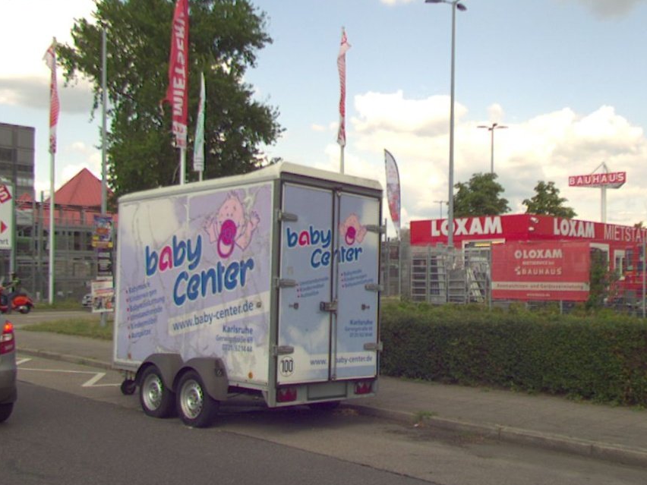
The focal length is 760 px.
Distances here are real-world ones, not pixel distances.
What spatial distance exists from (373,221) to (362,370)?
1.59 m

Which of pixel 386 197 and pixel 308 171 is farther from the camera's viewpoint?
pixel 386 197

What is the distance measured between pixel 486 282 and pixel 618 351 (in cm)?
1617

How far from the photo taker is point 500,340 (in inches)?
389

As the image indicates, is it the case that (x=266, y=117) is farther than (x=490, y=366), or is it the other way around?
(x=266, y=117)

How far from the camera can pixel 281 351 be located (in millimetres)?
7277

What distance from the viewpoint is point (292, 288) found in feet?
24.4

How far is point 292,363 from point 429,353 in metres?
3.86

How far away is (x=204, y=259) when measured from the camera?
8.19 meters

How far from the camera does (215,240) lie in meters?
8.07

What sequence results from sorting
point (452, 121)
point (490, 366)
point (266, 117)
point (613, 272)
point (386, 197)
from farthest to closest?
point (266, 117) > point (452, 121) > point (613, 272) > point (490, 366) > point (386, 197)

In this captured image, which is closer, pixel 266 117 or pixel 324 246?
pixel 324 246

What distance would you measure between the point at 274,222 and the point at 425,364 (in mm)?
4367

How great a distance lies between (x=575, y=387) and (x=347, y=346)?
311 cm

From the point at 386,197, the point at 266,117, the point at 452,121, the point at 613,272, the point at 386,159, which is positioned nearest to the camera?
the point at 386,197

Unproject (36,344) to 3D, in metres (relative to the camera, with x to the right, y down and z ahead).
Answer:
(-2.67, 0.92, 7.15)

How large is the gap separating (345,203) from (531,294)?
1642cm

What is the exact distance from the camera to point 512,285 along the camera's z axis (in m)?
23.6

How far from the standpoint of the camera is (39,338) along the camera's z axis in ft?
23.6

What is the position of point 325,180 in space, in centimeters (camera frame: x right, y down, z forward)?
(3, -62, 787)

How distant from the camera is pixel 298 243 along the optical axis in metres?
7.55

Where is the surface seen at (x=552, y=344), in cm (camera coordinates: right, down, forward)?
(287, 123, 935)

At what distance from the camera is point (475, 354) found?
10304 millimetres
